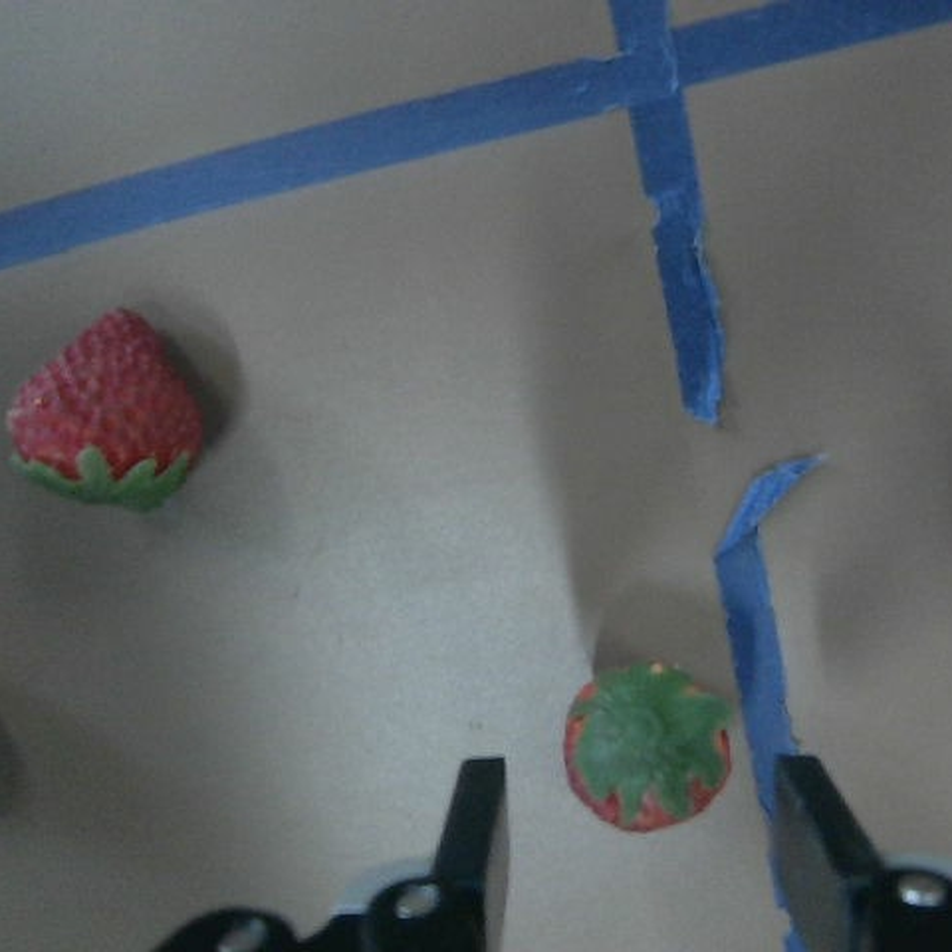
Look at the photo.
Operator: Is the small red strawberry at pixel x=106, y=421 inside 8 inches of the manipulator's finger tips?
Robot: yes
